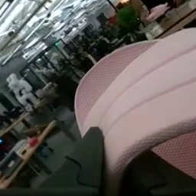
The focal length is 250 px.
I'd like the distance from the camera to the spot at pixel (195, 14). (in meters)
It's 2.165 meters away.
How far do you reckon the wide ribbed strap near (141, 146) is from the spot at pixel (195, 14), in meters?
Somewhere around 2.358 meters.
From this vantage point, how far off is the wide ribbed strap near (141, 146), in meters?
Around 0.076 meters.
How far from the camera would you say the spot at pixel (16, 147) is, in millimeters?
Somewhere near 2625 millimeters.
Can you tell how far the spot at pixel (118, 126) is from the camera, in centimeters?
That's 9.0 centimeters.
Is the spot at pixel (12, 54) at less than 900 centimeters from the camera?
Yes
